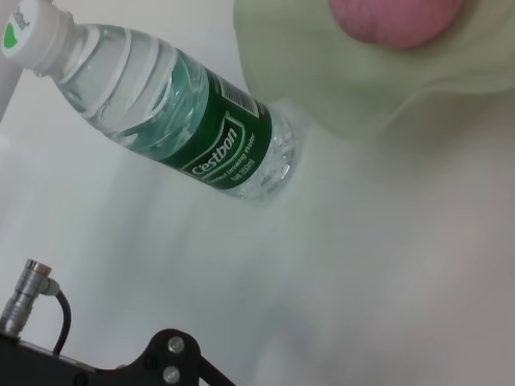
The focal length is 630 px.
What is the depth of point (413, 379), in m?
0.292
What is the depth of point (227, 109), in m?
0.340
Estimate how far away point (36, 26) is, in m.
0.281
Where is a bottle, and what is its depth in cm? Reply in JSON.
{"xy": [132, 84], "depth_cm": 31.1}
